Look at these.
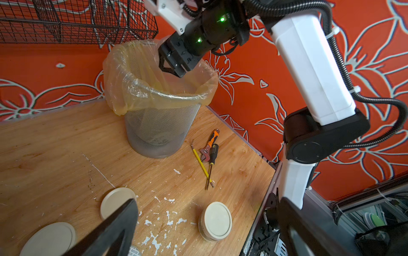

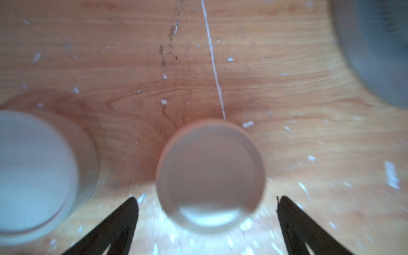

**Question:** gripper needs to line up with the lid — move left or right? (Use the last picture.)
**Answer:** Left

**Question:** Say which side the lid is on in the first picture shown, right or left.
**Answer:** Left

